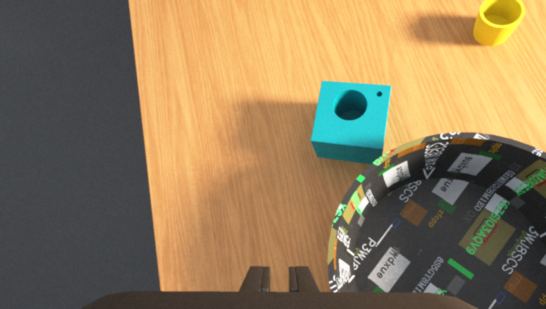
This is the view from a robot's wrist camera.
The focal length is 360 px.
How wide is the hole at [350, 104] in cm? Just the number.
3.0
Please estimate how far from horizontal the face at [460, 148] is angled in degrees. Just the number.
85
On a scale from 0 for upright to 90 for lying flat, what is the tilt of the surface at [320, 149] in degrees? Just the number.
0
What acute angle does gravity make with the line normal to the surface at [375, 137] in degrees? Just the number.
0
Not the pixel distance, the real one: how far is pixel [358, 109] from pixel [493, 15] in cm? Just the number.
16.2
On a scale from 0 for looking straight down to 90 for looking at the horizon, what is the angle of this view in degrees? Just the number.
22
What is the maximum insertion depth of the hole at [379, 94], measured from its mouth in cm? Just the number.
0.8
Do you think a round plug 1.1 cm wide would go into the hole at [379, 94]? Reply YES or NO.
NO
